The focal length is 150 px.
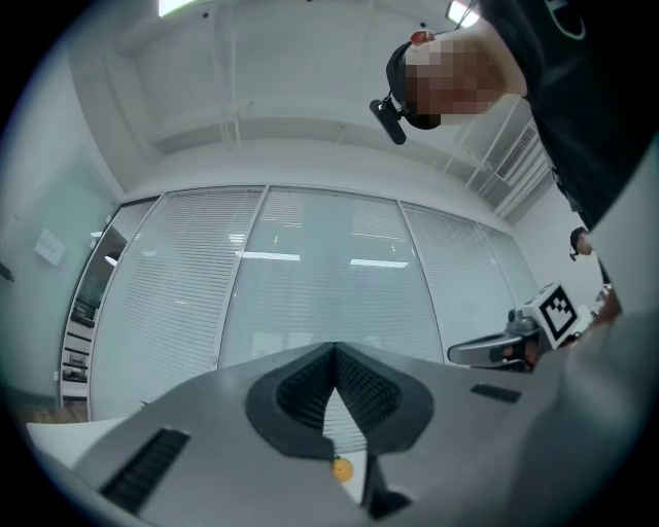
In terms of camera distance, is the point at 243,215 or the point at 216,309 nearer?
the point at 216,309

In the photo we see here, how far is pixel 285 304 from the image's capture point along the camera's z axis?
28.30 inches

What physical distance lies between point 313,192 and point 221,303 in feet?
3.304

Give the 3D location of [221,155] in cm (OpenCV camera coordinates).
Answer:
(-130.0, -127.4, 139.9)

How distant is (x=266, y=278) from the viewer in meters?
0.771

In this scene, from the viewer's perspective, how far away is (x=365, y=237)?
1.002 m

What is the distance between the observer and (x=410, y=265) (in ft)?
3.069

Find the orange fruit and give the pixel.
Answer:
(341,470)

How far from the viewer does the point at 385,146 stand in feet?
5.989

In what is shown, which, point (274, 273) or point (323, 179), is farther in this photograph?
point (323, 179)

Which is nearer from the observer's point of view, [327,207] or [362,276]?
[362,276]

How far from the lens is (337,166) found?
4.728ft

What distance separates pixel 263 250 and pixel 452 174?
120.21 inches

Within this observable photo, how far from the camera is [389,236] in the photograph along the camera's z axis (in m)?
1.040

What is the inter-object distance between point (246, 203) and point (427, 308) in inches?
55.84

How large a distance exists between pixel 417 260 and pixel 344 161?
131.4 centimetres

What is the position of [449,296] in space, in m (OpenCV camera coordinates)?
(0.760, 0.219, 0.851)

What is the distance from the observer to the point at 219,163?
51.32 inches
